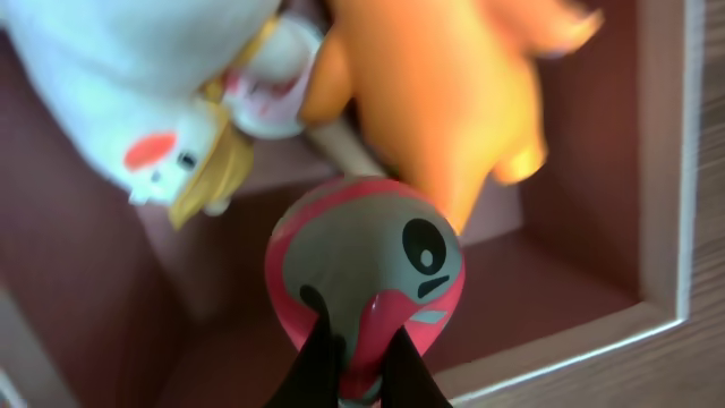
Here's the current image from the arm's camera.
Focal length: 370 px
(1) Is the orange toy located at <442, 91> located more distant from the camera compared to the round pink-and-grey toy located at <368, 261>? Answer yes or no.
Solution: yes
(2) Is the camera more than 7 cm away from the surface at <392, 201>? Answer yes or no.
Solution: yes
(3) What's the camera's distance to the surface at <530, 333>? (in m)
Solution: about 0.129 m
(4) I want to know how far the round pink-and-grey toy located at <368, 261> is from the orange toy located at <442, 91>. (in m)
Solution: about 0.064 m
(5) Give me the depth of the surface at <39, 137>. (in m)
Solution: about 0.122 m
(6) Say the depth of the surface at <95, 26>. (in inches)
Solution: about 3.7 in
